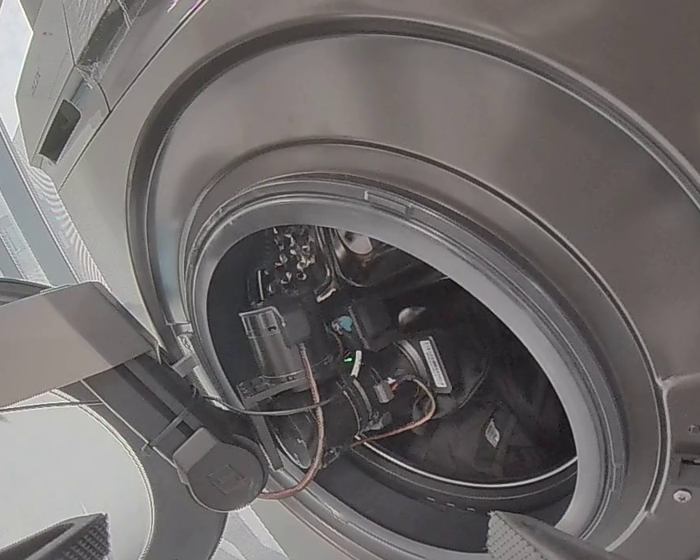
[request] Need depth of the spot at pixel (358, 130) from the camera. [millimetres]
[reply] approximately 163 mm
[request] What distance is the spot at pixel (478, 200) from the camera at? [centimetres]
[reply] approximately 15.3 cm
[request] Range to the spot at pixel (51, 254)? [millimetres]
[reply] approximately 2061 mm
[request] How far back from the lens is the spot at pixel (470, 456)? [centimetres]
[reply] approximately 38.6 cm
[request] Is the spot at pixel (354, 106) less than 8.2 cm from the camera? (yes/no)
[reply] no
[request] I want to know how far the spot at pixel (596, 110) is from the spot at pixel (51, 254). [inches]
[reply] approximately 104.7 in
